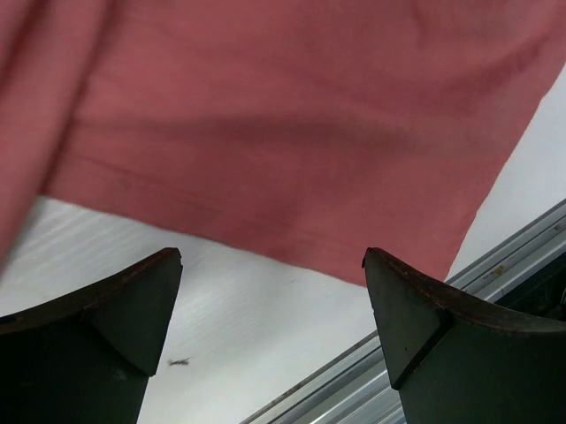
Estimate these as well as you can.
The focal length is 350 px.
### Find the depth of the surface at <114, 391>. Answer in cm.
9.4 centimeters.

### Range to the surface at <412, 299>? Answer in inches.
3.8 inches.

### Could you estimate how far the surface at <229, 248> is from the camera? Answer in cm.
About 19.2 centimeters from the camera.

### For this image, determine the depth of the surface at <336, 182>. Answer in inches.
About 7.7 inches.

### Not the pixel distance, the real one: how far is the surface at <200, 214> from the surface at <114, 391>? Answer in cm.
9.9 centimeters or so.

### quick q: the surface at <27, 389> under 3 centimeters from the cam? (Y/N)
N

